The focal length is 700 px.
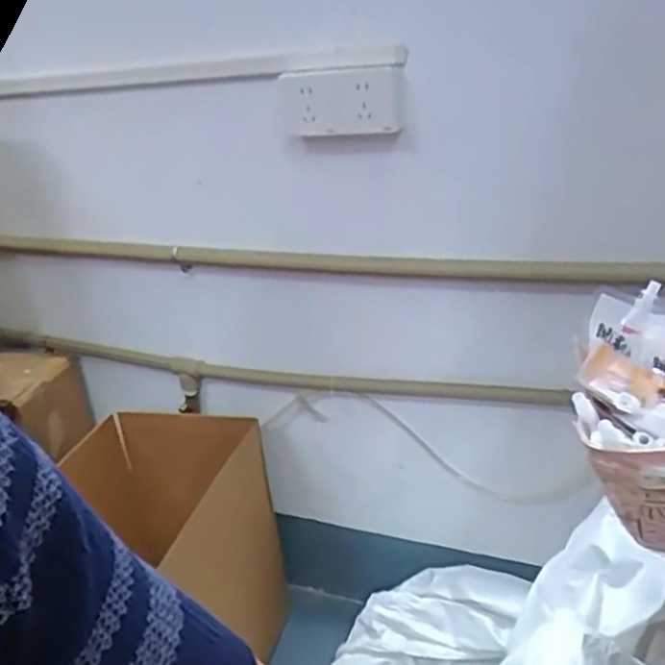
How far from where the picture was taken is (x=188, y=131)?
1182 millimetres

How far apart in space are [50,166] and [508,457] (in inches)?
37.92

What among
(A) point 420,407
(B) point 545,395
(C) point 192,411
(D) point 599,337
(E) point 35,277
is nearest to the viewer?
(D) point 599,337

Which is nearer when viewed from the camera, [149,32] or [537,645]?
[537,645]

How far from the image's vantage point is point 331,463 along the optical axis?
4.275ft

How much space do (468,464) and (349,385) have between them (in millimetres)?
240

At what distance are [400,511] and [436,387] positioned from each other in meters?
0.28

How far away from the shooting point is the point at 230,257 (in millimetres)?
1233

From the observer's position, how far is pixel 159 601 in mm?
325

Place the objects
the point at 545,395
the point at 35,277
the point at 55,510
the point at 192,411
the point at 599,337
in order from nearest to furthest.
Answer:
the point at 55,510, the point at 599,337, the point at 545,395, the point at 192,411, the point at 35,277

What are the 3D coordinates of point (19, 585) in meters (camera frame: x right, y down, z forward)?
(-0.109, 0.088, 0.244)

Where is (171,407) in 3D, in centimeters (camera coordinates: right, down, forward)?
(-30.6, 14.3, 132.8)

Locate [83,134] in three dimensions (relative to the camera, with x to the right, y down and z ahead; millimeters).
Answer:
(-450, -358, 1262)

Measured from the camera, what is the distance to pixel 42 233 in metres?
1.31

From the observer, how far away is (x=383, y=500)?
128.7 centimetres

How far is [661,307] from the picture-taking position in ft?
2.36

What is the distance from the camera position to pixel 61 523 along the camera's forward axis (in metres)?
0.28

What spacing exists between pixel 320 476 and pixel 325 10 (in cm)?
80.1

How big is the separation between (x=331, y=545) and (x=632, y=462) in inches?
36.28

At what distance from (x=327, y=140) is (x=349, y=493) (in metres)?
0.65

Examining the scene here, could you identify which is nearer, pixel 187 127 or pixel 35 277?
pixel 187 127

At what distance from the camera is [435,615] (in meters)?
1.21

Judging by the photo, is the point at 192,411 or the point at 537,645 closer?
the point at 537,645
